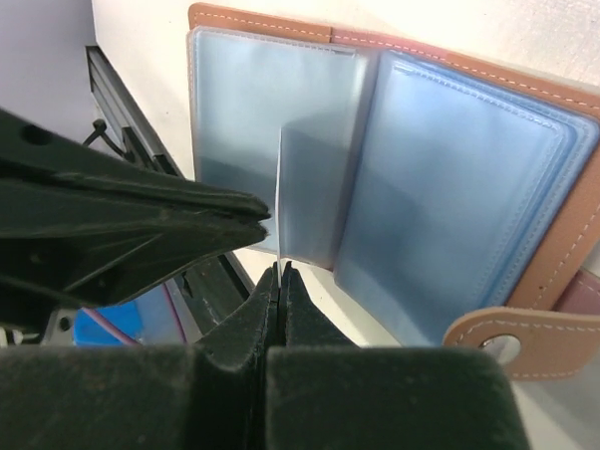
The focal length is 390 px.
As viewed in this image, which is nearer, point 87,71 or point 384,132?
point 384,132

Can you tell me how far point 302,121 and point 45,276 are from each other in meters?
0.11

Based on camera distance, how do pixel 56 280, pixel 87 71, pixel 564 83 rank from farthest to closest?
pixel 87 71 → pixel 56 280 → pixel 564 83

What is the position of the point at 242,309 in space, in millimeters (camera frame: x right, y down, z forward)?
(-15, 22, 103)

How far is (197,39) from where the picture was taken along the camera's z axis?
0.435 ft

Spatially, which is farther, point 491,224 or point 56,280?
point 56,280

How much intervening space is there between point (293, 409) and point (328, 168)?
4.81 inches

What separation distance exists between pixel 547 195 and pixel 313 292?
138 millimetres

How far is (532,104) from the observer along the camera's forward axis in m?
0.09

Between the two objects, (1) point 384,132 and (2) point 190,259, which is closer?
(1) point 384,132

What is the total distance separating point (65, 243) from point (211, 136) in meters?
0.07

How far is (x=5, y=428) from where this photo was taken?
30mm

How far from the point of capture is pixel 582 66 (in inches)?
3.57

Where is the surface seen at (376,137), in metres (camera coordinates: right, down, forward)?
(0.026, -0.029, 0.132)

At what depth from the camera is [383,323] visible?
156 mm

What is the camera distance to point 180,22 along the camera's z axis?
0.27 metres

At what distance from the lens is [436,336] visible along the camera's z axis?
0.13m

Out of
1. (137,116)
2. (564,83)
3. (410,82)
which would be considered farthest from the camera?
(137,116)

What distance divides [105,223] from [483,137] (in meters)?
0.12

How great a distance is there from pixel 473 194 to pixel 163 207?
9.9cm

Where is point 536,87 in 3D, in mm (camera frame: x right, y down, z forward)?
(59, -34, 96)

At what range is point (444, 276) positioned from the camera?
123mm

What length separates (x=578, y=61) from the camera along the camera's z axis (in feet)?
0.30
